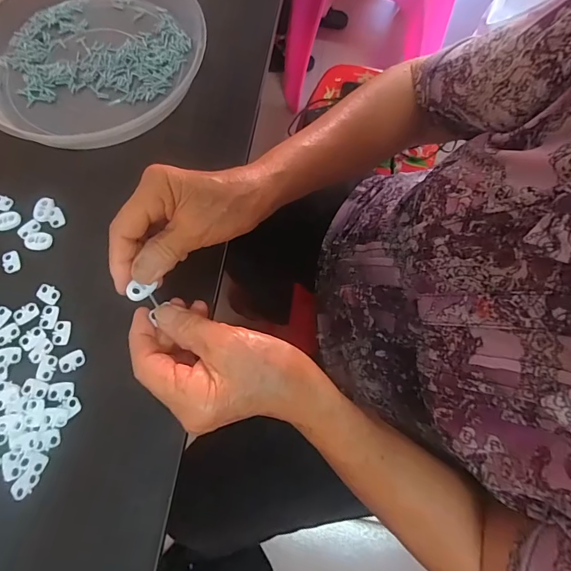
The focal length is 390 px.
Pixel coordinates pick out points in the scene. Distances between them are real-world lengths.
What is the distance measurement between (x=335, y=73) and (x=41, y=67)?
58.8 centimetres

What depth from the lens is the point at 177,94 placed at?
1.110 feet

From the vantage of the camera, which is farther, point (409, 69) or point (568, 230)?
point (409, 69)

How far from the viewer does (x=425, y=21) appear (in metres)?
1.111

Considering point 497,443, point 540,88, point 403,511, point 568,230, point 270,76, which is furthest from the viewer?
point 270,76

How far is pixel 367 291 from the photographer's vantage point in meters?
0.370

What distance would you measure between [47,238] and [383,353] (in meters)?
0.304

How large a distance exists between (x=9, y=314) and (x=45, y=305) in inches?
1.08

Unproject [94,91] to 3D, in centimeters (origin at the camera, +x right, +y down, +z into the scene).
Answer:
(-19.6, -19.9, 36.6)

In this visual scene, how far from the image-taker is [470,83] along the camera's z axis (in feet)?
0.905

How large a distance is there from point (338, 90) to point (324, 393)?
696 millimetres

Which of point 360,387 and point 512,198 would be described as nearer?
point 512,198

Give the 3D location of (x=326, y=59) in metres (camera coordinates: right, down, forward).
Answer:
(0.146, -0.841, 1.377)

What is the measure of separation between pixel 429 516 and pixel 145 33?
0.505 m

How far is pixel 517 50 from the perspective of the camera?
24.7cm

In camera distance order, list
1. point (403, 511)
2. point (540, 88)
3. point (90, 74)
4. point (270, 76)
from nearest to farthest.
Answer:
1. point (540, 88)
2. point (403, 511)
3. point (90, 74)
4. point (270, 76)

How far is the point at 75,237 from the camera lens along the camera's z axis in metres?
0.328

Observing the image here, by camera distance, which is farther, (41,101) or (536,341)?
(41,101)

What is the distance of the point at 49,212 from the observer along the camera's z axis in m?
0.325

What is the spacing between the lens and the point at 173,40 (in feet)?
1.268

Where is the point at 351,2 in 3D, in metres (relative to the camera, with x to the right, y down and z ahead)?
(0.233, -1.011, 1.311)

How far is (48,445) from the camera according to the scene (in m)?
0.282

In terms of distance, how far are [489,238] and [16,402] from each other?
345mm
